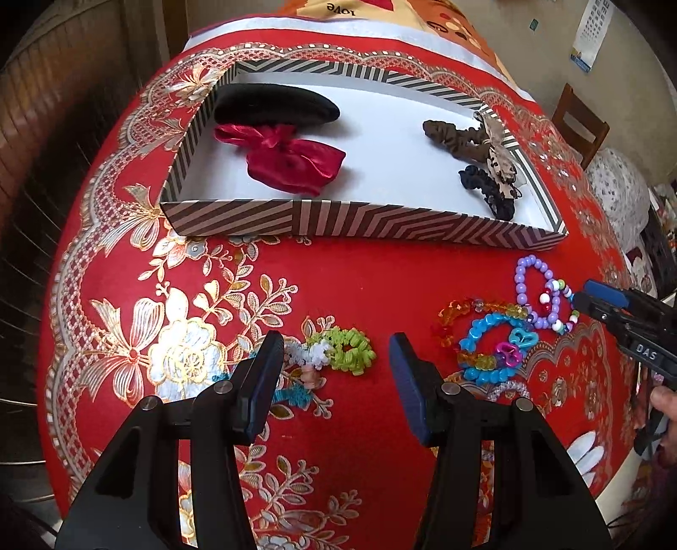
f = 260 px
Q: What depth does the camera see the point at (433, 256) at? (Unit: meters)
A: 0.174 m
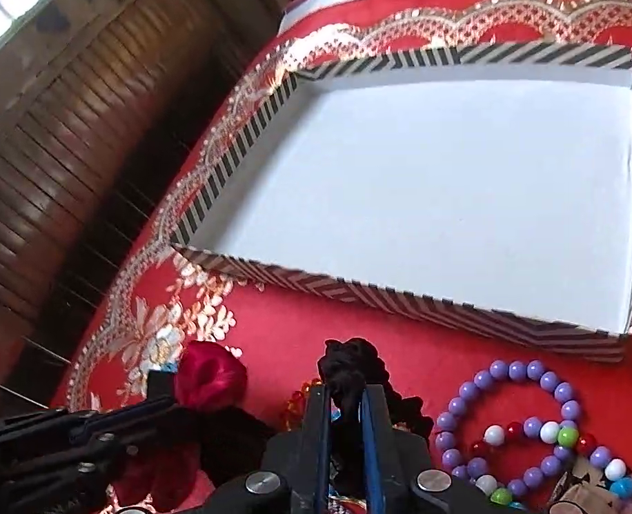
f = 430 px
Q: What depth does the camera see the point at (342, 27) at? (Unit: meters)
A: 0.440 m
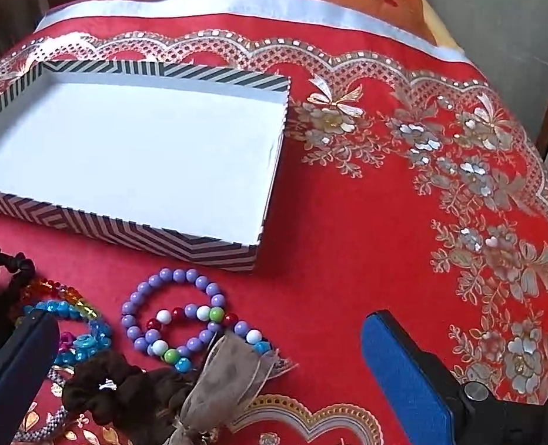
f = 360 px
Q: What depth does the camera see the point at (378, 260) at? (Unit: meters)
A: 0.278 m
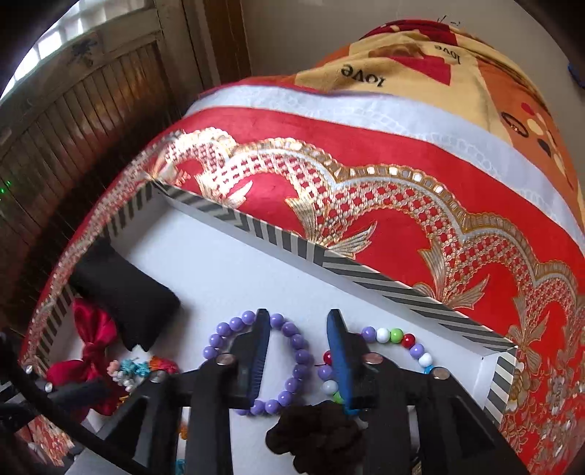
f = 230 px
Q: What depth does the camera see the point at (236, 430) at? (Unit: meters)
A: 0.104 m
